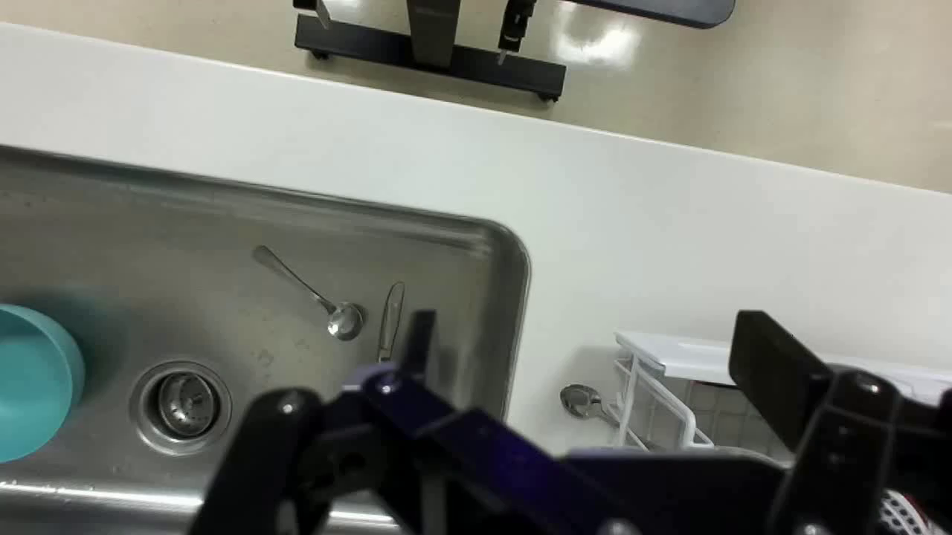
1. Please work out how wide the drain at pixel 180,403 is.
That'd be about 0.115 m.
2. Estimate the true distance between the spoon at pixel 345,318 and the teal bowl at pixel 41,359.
The distance is about 0.346 m.
